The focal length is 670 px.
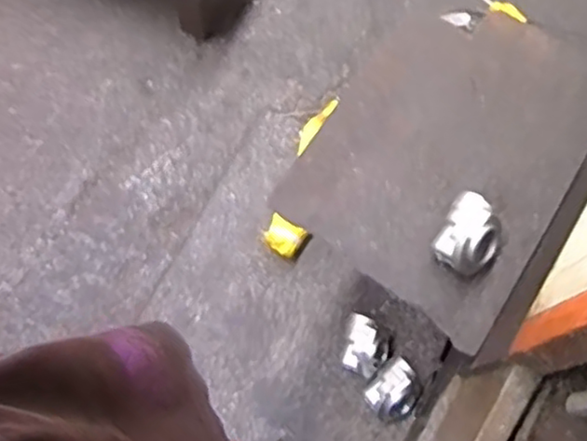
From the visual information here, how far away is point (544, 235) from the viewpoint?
1.141 m

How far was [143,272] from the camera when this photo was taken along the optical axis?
1.596 metres

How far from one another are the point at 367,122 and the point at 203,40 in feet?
2.475

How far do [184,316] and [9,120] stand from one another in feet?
2.427

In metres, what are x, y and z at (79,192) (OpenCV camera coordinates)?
(-0.524, -0.068, 1.632)

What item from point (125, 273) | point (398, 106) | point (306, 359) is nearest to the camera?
point (398, 106)

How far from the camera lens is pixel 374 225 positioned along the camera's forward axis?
1.156 meters

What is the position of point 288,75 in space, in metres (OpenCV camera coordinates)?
(-0.014, -0.387, 1.800)

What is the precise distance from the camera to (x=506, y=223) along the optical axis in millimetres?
1146

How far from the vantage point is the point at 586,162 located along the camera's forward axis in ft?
3.890

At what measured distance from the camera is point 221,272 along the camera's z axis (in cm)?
146.9

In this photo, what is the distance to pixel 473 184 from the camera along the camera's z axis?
1.176m

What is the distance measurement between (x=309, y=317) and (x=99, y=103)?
0.800 metres

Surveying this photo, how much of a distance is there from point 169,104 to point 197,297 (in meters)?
0.600

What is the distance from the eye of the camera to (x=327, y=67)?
1801 millimetres

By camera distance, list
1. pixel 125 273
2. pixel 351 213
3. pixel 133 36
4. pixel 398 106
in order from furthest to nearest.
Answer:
pixel 133 36, pixel 125 273, pixel 398 106, pixel 351 213

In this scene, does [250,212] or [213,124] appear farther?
[213,124]

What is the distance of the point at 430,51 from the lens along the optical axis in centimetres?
129.9

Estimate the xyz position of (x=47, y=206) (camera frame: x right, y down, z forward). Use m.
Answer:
(-0.609, -0.034, 1.647)

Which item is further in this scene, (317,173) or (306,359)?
(306,359)

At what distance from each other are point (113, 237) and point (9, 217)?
0.268 meters

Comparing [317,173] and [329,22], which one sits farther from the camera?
[329,22]

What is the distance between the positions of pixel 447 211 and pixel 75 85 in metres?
1.138
